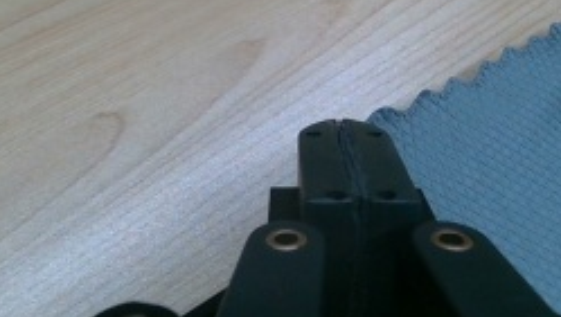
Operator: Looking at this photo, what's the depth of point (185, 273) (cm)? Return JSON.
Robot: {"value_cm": 12.9}
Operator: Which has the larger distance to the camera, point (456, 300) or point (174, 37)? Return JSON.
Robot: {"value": "point (174, 37)"}
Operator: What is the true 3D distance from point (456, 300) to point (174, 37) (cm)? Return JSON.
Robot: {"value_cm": 12.7}
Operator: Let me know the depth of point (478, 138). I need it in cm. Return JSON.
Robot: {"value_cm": 15.0}
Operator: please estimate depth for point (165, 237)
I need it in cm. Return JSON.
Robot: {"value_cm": 13.2}
